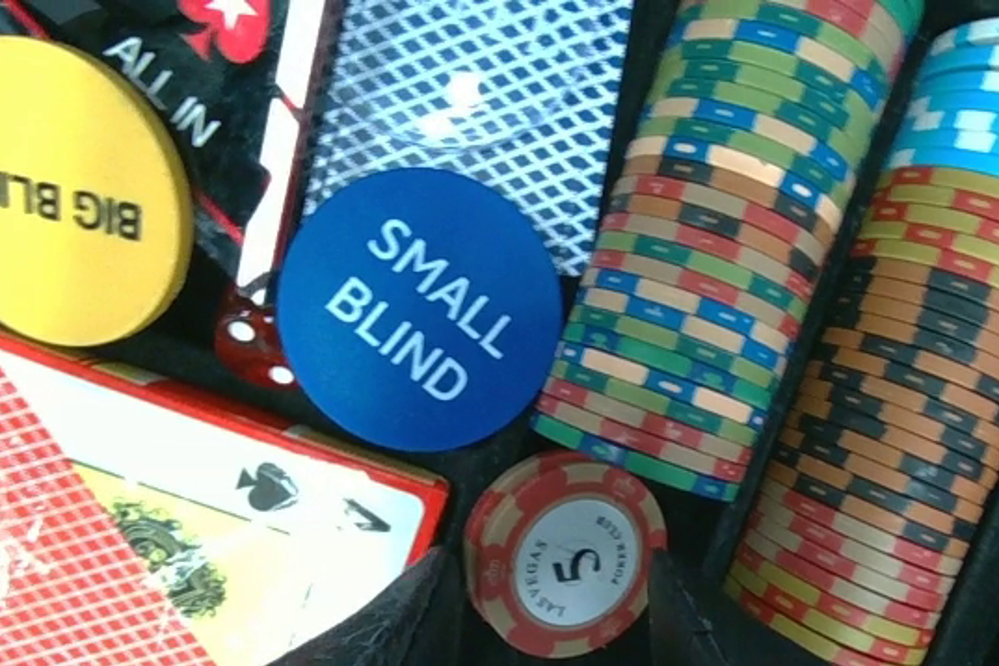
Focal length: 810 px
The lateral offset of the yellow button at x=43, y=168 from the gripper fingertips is 3.2 inches to the left.
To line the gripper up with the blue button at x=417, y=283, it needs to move 0.9 inches to the left.
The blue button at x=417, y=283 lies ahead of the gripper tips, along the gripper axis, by 1.2 inches.
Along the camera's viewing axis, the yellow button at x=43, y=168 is 5.0 inches out.
